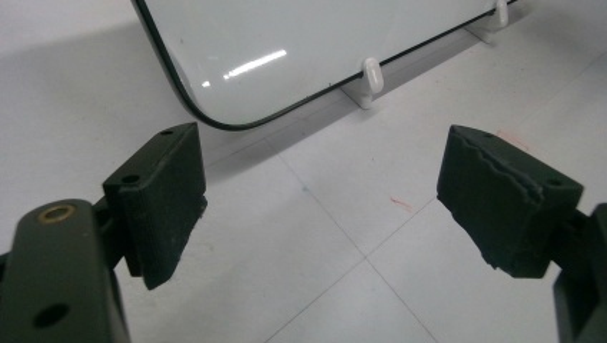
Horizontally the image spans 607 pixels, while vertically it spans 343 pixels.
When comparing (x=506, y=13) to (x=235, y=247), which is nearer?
(x=235, y=247)

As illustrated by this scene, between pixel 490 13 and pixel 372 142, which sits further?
pixel 490 13

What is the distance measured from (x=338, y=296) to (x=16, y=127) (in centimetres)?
19.7

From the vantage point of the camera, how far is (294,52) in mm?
169

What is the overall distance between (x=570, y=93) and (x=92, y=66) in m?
0.385

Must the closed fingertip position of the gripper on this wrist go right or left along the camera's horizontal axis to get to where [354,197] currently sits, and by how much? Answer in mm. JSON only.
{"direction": "right", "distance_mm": 25}

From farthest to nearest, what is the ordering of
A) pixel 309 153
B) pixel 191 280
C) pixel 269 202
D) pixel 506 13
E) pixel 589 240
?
pixel 506 13 > pixel 309 153 > pixel 269 202 > pixel 191 280 > pixel 589 240

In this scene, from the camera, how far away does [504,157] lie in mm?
79

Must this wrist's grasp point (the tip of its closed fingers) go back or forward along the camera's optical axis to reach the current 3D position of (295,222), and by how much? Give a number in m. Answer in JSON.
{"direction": "forward", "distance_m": 0.059}

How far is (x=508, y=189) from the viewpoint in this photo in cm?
7.4

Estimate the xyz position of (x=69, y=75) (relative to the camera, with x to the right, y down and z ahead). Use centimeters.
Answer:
(-15.0, -6.2, 19.7)

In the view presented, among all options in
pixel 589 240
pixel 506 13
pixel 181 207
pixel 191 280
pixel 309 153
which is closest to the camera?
pixel 589 240

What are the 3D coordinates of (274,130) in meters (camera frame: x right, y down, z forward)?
(-0.019, -0.026, 0.198)

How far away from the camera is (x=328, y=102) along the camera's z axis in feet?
0.719

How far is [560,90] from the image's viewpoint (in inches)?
10.83

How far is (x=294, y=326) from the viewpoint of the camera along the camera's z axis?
140 millimetres

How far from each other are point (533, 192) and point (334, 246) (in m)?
0.106

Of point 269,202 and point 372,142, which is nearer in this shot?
point 269,202

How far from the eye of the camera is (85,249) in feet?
0.191

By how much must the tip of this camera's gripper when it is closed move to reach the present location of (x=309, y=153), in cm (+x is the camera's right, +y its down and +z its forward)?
(-0.1, -0.7, 8.5)

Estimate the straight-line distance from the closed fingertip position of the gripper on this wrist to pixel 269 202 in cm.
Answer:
7.1

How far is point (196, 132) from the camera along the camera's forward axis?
0.325ft

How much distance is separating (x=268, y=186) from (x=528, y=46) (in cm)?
30.7

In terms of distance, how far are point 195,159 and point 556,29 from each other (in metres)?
0.417

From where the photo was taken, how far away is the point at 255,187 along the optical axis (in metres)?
0.174

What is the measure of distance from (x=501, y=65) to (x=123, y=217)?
32.4cm

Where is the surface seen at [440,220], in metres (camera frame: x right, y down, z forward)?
(0.080, 0.029, 0.182)
